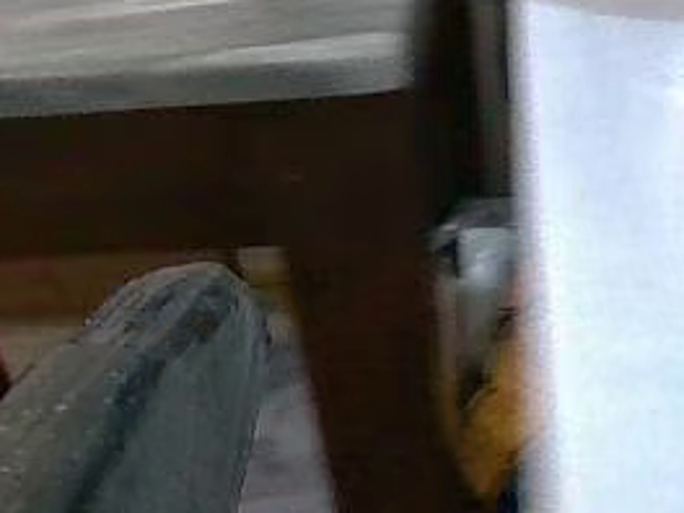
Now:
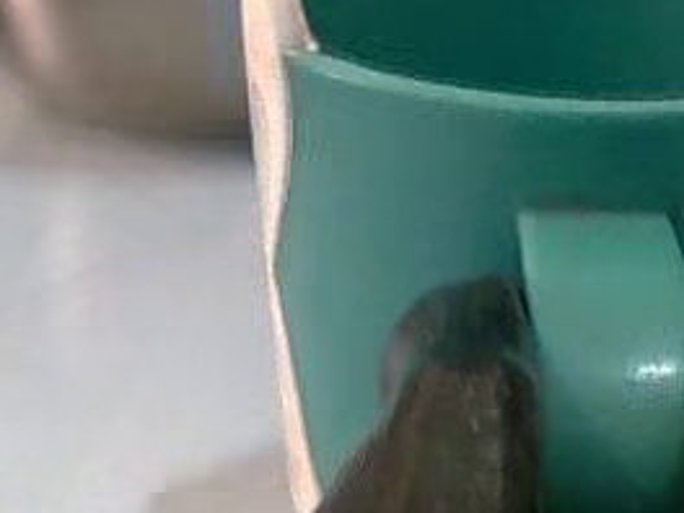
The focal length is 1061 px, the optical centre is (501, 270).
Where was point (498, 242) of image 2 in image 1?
out of view
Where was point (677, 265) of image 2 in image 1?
out of view
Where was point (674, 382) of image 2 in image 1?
out of view
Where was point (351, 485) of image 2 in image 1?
on the gripper
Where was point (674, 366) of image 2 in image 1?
out of view
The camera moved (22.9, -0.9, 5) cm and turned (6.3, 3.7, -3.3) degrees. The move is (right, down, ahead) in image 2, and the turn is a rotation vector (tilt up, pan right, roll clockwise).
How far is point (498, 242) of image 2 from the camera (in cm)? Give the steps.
In image 1: out of view, so can't triangulate
Depth by eye ≈ 10.4 cm
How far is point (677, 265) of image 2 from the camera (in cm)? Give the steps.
In image 1: out of view, so can't triangulate
Depth by eye ≈ 9.2 cm
